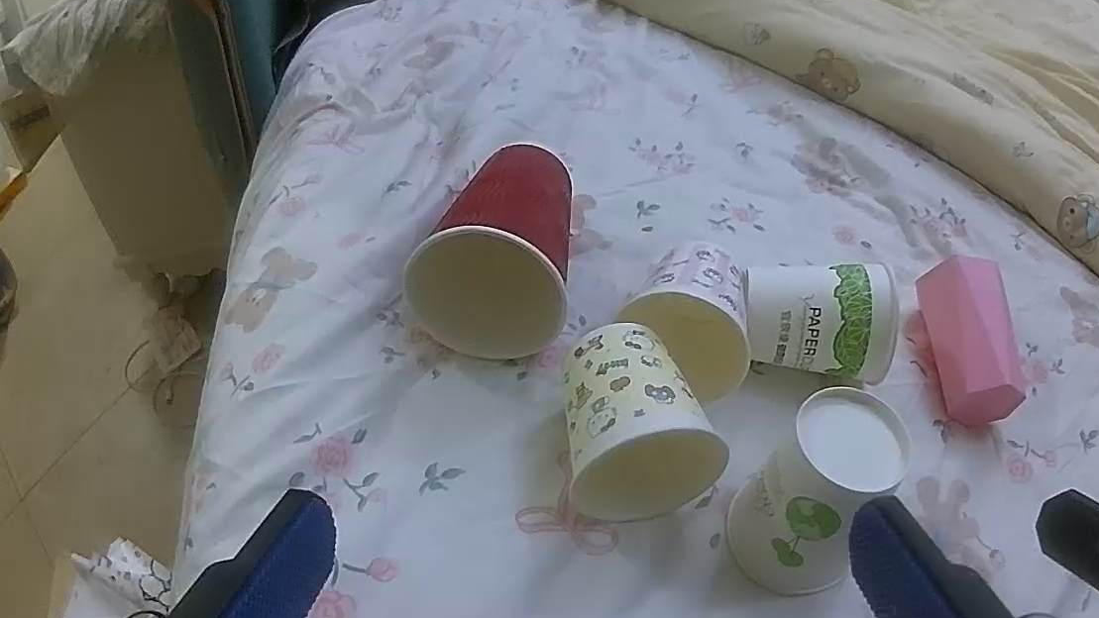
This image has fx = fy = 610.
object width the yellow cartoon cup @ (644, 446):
59 mm
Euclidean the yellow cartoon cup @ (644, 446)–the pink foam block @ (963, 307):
236 mm
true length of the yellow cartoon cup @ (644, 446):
88 mm
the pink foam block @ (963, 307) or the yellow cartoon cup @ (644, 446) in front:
The yellow cartoon cup
